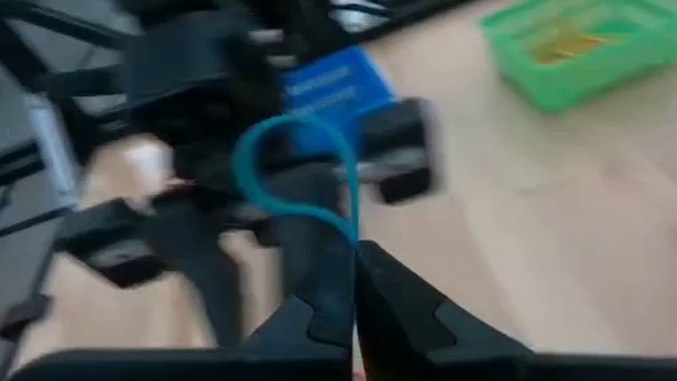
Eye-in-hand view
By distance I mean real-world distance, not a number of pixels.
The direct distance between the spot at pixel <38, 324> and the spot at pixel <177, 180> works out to 33 cm.
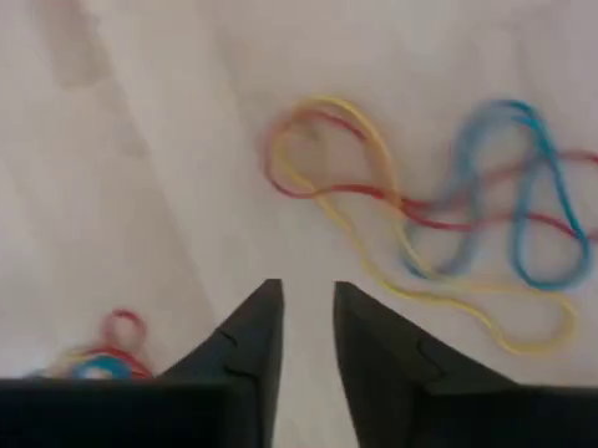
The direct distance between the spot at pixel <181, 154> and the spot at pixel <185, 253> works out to 5 cm.
